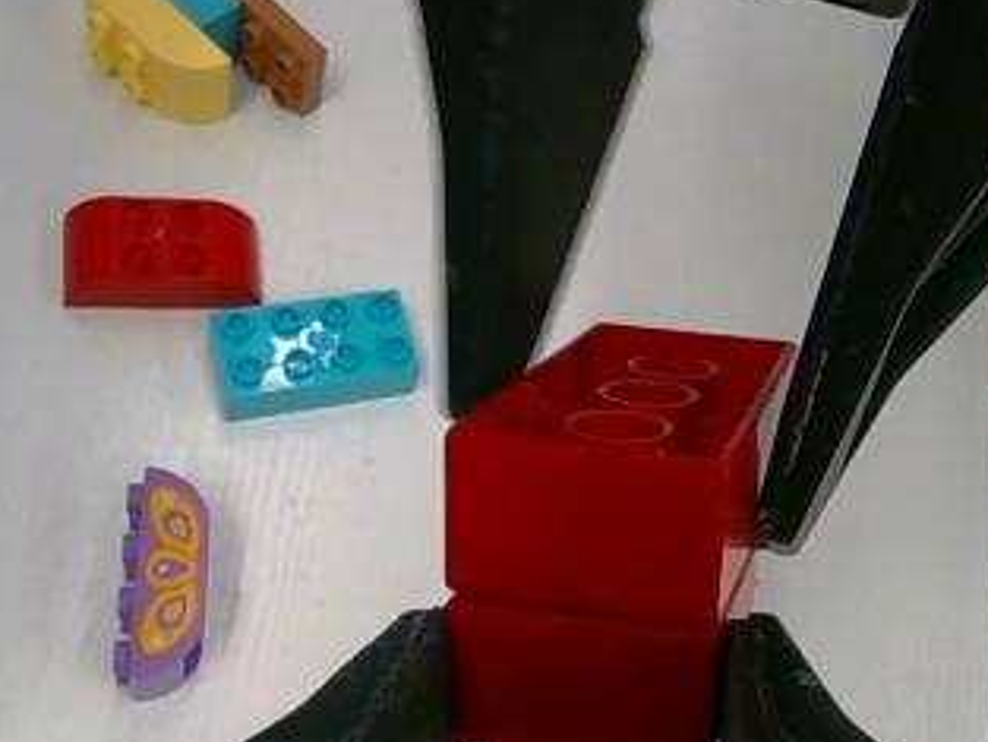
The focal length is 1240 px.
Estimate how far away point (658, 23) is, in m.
0.523
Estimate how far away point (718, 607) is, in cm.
13.2
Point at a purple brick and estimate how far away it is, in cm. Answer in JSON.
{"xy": [162, 604], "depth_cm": 34.5}
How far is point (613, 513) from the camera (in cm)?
13.1
